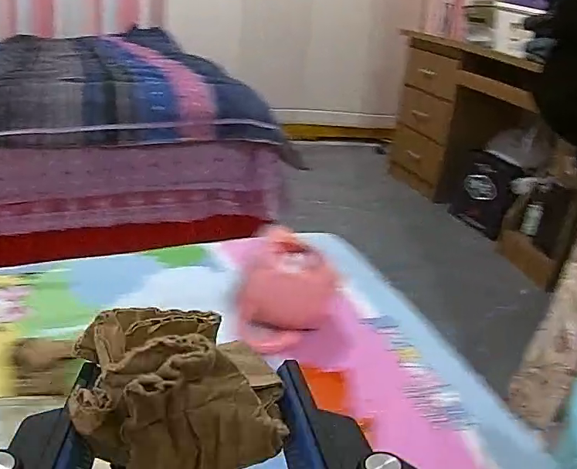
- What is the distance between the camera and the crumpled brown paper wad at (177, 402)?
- 0.089 m
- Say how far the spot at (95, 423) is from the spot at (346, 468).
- 0.048 m
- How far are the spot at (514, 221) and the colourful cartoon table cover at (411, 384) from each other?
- 1.644 m
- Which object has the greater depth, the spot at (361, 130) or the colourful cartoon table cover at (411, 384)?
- the spot at (361, 130)
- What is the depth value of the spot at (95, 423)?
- 0.082 m
